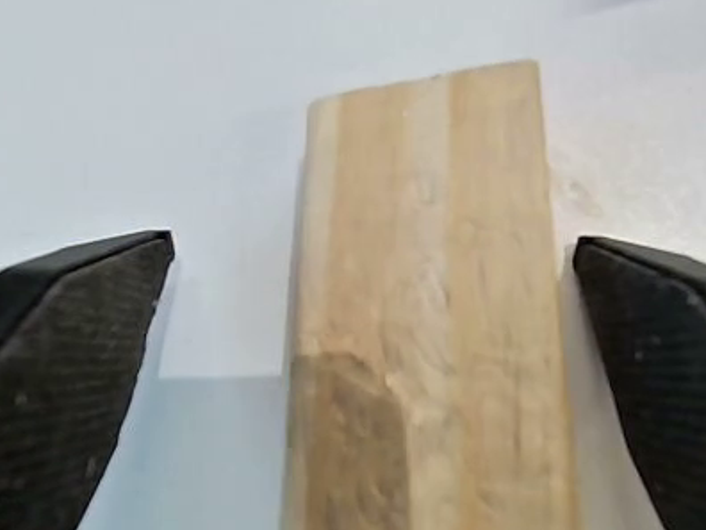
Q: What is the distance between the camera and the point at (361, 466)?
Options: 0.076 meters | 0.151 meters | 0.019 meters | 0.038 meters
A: 0.076 meters
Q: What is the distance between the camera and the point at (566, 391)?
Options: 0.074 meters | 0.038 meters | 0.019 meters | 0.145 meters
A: 0.074 meters
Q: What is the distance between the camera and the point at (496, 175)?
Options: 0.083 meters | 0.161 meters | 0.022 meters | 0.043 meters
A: 0.083 meters
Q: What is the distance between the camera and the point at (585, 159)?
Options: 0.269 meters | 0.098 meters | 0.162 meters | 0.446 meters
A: 0.098 meters
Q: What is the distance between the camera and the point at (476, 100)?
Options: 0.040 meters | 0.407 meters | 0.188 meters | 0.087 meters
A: 0.087 meters
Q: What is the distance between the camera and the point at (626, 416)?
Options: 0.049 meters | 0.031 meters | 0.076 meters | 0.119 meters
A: 0.076 meters
